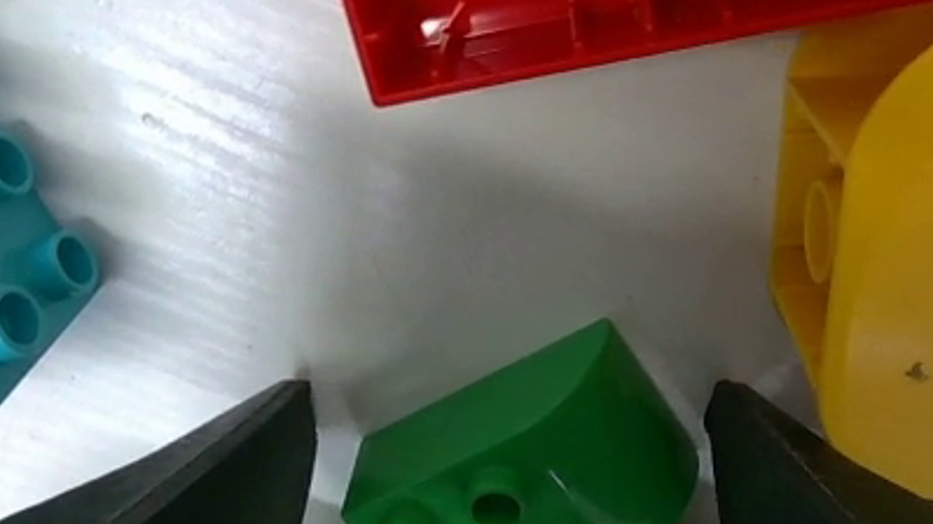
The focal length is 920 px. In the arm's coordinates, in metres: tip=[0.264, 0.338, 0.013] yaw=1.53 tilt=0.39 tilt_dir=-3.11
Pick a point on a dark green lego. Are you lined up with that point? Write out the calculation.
Dark green lego: pixel (515, 492)
Spot straight below the gripper: (508, 403)
Error right in the image: about 0.003 m
Error up in the image: about 0.002 m
Image right, in the arm's axes = (cos(yaw), sin(yaw)) = (cos(1.53), sin(1.53)) = (0.041, 0.999)
Image up, in the arm's axes = (-sin(yaw), cos(yaw)) = (-0.999, 0.041)
Move = error right * image right + error up * image up = 0.003 * (0.041, 0.999) + 0.002 * (-0.999, 0.041) = (-0.002, 0.003) m
New position = tip + move = (0.264, 0.338) + (-0.002, 0.003) = (0.262, 0.341) m
Distance to move = sqrt((-0.002)^2 + 0.003^2) = 0.004 m
Lined up (within 0.02 m)? 0.004 < 0.02, so yes
